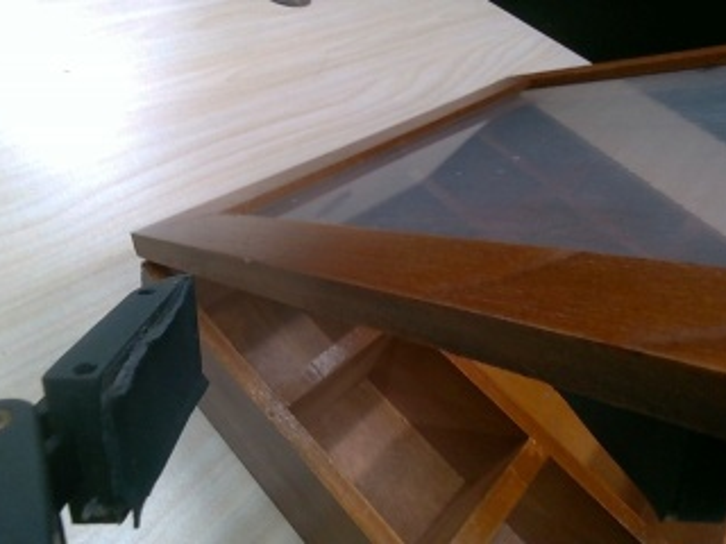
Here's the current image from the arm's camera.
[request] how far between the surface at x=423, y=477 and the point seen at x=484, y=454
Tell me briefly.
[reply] Close to 1.1in.
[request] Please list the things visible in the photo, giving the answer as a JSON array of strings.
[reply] ["wooden box with compartments", "wood-framed lid with a clear panel", "light wood-grain surface", "dark gripper fingers"]
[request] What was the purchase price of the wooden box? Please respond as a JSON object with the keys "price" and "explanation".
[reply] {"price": null, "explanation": "The purchase price of the wooden box cannot be determined from the photo."}
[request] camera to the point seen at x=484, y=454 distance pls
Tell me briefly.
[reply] Around 7.2in.
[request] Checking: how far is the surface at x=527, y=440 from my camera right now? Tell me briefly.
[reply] Somewhere near 6.3in.
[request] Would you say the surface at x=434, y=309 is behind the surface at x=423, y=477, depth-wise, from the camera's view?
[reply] No.
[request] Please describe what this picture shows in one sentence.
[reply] A wooden box with internal compartments and a partly raised, clear-paneled lid rests on a light wood-grain surface, with dark gripper fingers visible near the edges of the view.
